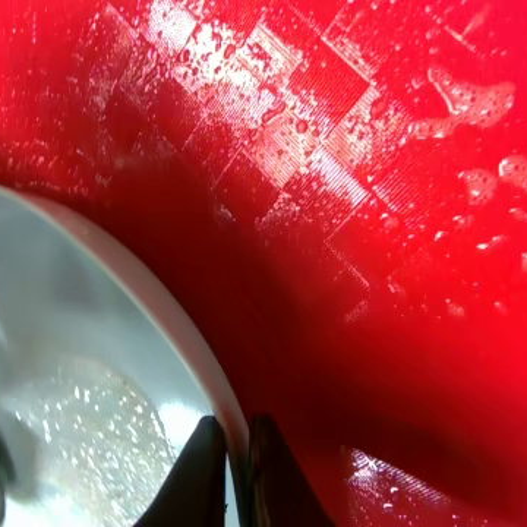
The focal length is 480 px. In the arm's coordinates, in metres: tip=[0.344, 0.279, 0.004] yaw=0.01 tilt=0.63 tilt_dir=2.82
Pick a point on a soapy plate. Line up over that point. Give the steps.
Soapy plate: at (68, 309)
Going straight down, the gripper lands at: (267, 410)
Error right in the picture ≈ -0.062 m
Error up in the picture ≈ 0.012 m
Picture right, in the arm's axes = (cos(yaw), sin(yaw)) = (cos(0.01), sin(0.01)) = (1.000, 0.010)
Picture up, in the arm's axes = (-sin(yaw), cos(yaw)) = (-0.010, 1.000)
Move = error right · picture right + error up · picture up = -0.062 · (1.000, 0.010) + 0.012 · (-0.010, 1.000) = (-0.062, 0.011) m
New position = tip + move = (0.344, 0.279) + (-0.062, 0.011) = (0.282, 0.290) m
Length of the move = √((-0.062)² + 0.011²) = 0.063 m
Lined up before moving (within 0.02 m)? 0.063 ≥ 0.02, so no
